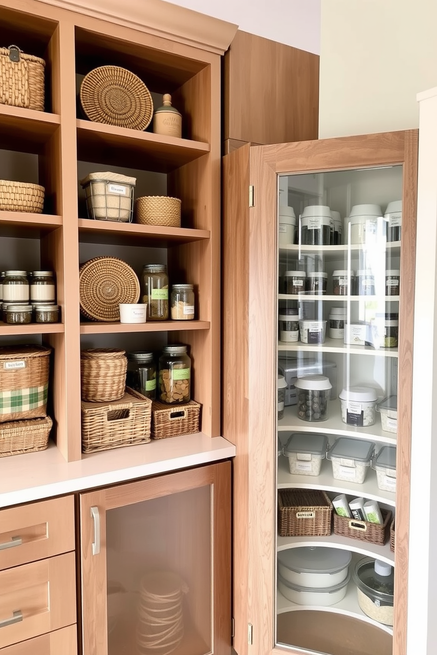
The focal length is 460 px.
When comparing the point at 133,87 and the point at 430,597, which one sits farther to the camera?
the point at 133,87

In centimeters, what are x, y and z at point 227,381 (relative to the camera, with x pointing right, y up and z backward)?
(3, -20, -167)

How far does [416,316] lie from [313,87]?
1.09 metres

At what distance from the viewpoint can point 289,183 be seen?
1463mm

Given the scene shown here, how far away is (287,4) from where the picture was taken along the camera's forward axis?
7.32 feet

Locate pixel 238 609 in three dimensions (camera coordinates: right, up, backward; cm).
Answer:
(7, -100, -162)

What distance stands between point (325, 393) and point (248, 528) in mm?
524

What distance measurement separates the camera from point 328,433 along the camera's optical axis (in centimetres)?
159

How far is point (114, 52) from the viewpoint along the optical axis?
1.55 metres

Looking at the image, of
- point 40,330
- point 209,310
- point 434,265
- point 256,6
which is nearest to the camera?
point 434,265

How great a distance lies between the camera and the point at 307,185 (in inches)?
57.5

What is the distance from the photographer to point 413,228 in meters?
1.28

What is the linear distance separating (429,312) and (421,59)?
86 centimetres

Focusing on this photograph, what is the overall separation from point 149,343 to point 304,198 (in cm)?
92

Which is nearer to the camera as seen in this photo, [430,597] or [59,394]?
[430,597]

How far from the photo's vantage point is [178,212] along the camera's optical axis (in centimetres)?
165

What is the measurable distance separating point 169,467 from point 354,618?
845mm

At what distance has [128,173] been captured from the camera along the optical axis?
1928 millimetres

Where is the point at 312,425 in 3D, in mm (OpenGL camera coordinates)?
(326, -338, -1591)

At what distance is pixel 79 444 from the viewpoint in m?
1.47

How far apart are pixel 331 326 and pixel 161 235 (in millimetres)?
664

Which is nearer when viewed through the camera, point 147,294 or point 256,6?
point 147,294

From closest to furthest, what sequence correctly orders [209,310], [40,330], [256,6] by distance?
[40,330] < [209,310] < [256,6]
